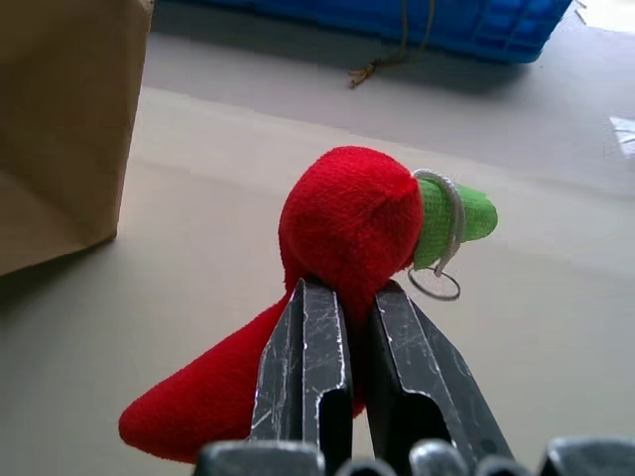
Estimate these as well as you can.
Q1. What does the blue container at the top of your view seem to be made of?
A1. It seems to be made of plastic.

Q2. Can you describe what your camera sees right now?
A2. A dark two-fingered gripper is holding a red and green plush toy with a metal ring above a pale surface, with a brown paper-like object on the left and a blue plastic container at the top.

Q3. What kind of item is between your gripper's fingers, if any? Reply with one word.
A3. Toy

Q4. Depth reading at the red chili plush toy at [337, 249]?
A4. Approx. 3.1 inches

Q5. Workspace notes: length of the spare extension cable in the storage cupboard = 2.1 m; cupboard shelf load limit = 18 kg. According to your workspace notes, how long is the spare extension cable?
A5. The spare extension cable is 2.1 m long.

